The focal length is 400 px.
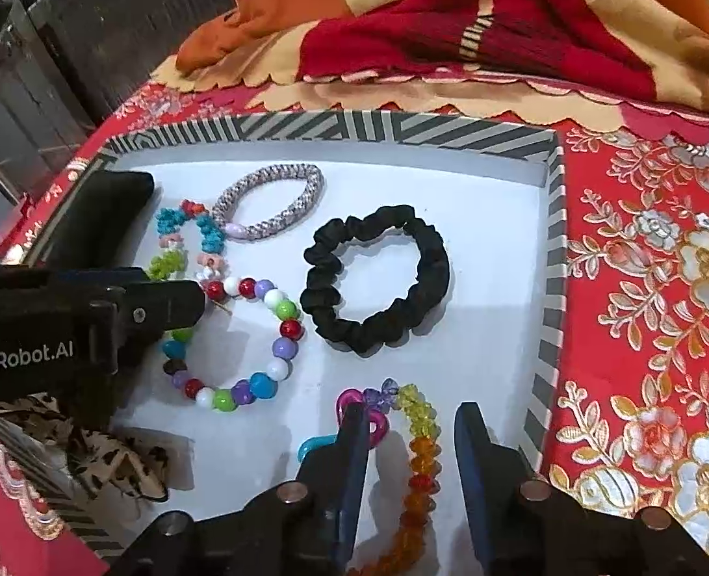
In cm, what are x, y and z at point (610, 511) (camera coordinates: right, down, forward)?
(8.9, 7.9, 10.4)

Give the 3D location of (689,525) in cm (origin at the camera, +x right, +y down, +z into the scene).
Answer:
(12.2, 8.7, 8.9)

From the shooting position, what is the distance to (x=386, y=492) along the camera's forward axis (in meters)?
0.13

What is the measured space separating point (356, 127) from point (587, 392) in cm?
16.8

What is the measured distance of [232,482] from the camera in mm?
143

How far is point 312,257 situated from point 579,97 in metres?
0.21

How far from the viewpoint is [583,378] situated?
13.4 cm

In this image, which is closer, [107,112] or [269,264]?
[269,264]

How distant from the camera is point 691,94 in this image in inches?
7.19

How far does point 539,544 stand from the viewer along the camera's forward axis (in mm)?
59

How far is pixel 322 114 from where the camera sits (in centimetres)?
20.0

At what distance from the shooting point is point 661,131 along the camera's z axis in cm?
19.1

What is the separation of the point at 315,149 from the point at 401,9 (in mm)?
183

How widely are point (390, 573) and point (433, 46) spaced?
317 millimetres

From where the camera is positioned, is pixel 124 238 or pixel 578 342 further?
pixel 124 238

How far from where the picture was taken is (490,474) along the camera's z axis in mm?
81

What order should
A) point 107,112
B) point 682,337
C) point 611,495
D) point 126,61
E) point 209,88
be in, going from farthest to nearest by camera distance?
point 107,112 > point 126,61 > point 209,88 > point 682,337 > point 611,495

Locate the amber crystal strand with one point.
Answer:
[418,478]
